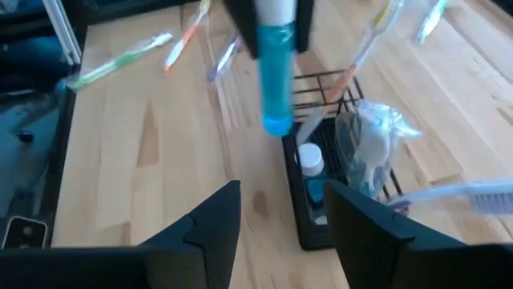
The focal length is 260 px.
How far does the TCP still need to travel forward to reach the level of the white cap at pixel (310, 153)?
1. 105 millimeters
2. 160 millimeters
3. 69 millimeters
1.
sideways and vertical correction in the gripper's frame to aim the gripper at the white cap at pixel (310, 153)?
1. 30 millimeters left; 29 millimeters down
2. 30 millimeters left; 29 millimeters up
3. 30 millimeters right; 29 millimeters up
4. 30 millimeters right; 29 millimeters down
4.
